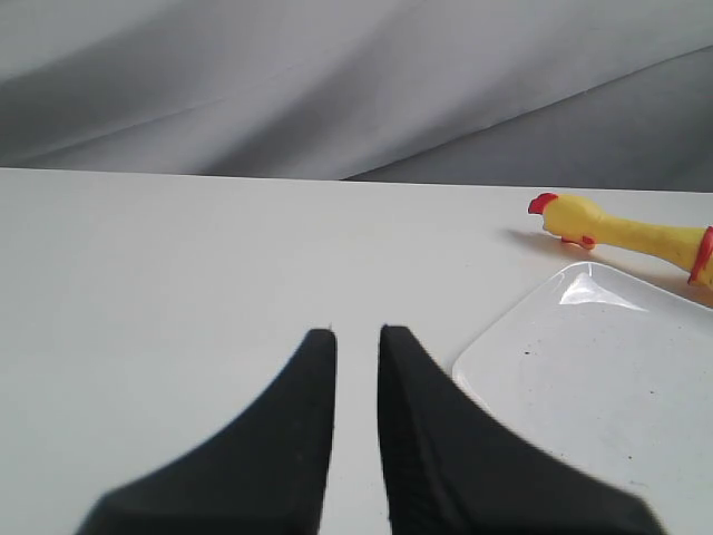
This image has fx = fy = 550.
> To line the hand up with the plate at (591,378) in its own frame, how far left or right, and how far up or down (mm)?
You'd move 163 mm right and 151 mm down.
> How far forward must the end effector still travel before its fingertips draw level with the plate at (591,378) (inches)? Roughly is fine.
It's 9 in.
